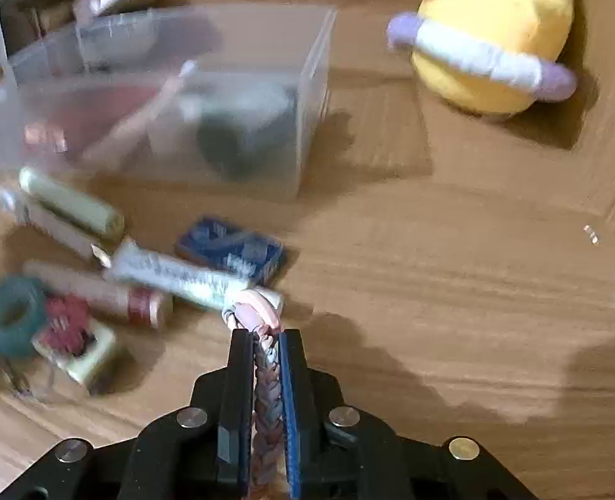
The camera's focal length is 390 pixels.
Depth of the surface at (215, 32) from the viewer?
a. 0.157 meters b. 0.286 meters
b.
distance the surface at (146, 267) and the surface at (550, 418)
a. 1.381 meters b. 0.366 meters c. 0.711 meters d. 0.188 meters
d.
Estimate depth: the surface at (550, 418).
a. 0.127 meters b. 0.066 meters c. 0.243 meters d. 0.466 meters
a.
